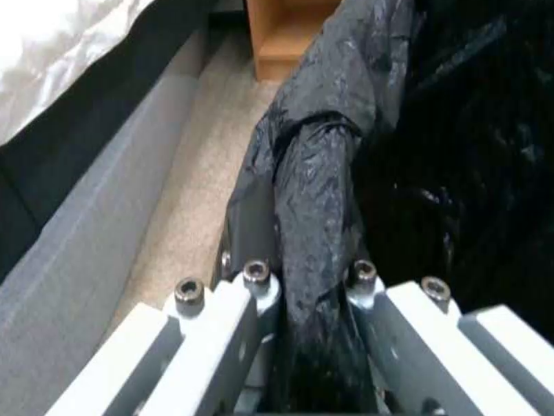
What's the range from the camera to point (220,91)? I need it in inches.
Point (220,91) sits about 40.6 inches away.
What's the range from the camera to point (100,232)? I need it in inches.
Point (100,232) sits about 22.0 inches away.
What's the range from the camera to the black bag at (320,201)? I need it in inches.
The black bag at (320,201) sits about 4.1 inches away.
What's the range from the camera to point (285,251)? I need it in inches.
Point (285,251) sits about 4.0 inches away.
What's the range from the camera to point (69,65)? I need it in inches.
Point (69,65) sits about 17.6 inches away.
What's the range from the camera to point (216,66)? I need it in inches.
Point (216,66) sits about 44.5 inches away.
